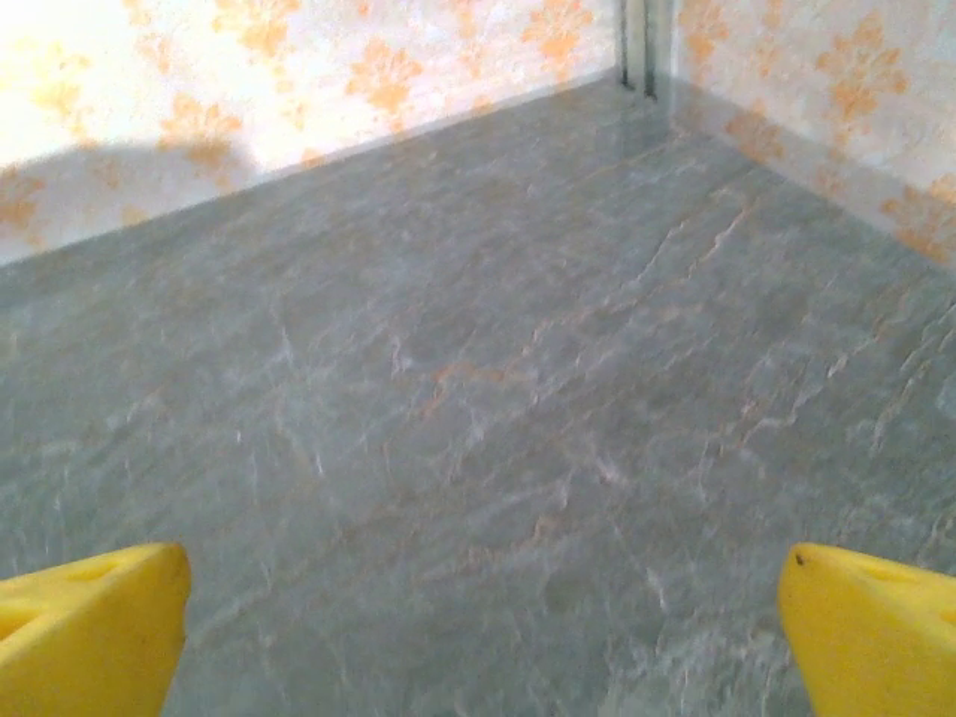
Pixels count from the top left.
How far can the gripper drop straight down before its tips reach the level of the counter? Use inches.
3.1
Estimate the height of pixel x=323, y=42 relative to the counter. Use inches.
2.8
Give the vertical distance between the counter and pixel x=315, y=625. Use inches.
0.0
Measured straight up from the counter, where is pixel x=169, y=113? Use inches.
2.2
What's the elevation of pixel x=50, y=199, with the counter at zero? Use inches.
0.9
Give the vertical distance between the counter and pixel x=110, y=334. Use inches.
0.0
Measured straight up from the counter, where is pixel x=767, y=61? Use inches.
0.9
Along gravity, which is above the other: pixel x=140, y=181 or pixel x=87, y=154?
pixel x=87, y=154
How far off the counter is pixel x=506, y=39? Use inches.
1.6
